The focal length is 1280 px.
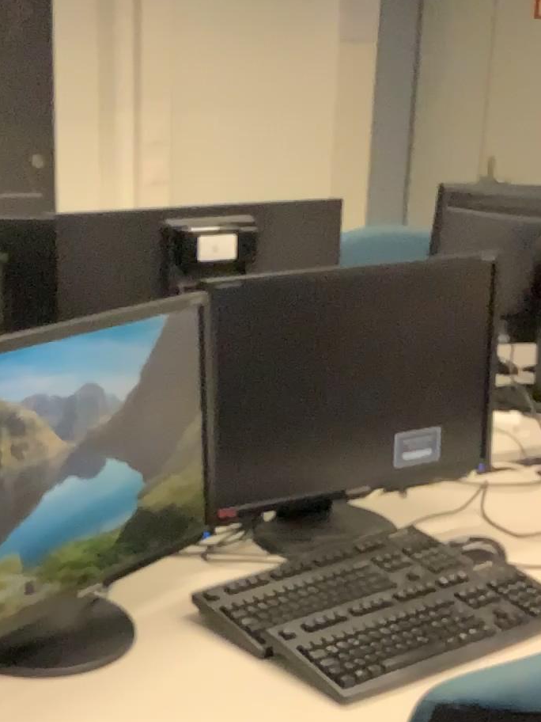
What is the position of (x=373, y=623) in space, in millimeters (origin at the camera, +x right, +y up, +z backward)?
(139, -352, -1701)

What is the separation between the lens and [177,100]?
508cm

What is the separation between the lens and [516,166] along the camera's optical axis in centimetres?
487

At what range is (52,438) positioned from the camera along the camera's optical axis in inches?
62.3

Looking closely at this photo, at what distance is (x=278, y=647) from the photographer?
1.64 metres

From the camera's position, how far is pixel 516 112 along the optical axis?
4.87 m

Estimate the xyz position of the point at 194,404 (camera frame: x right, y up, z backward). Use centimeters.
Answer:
(-11, -6, -181)

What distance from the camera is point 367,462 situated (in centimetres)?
205

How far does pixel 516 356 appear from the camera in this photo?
2.77m

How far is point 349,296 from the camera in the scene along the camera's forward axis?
1.97 meters

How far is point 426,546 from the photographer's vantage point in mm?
1967
